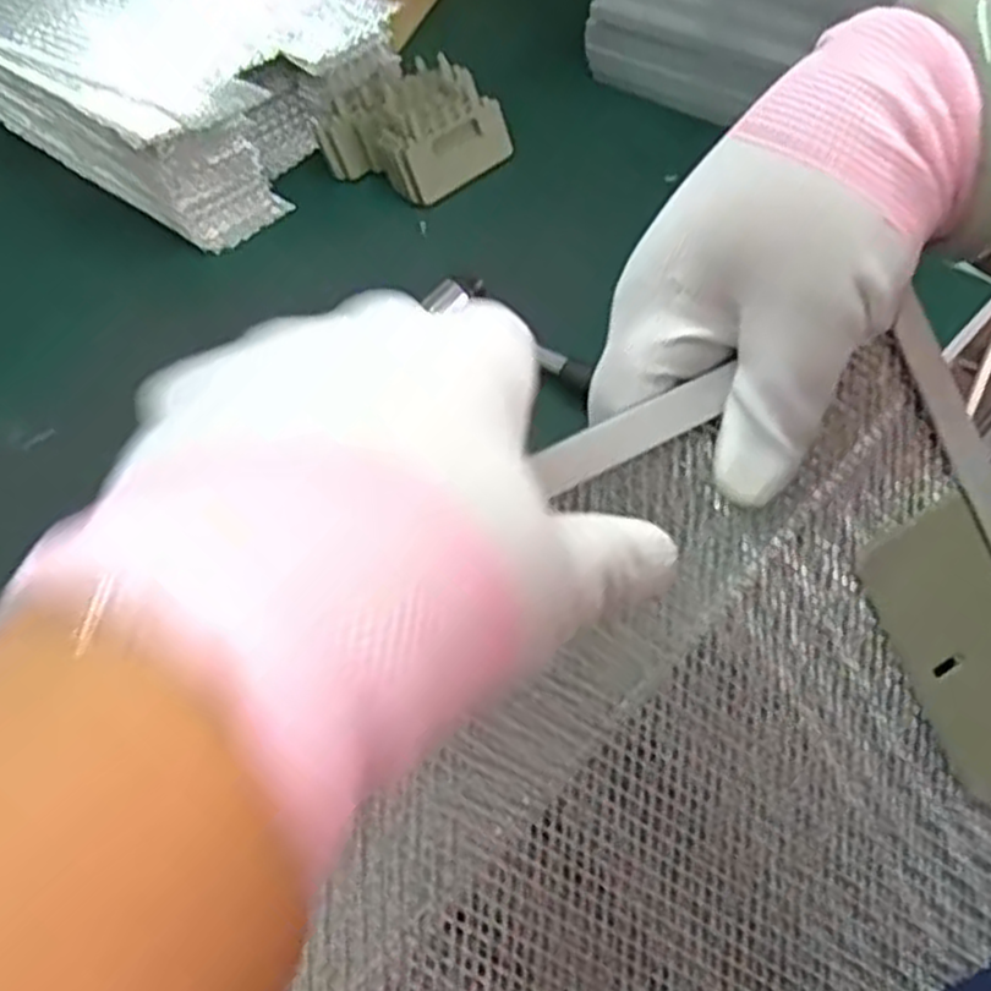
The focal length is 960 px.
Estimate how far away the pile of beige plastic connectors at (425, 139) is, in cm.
69.2
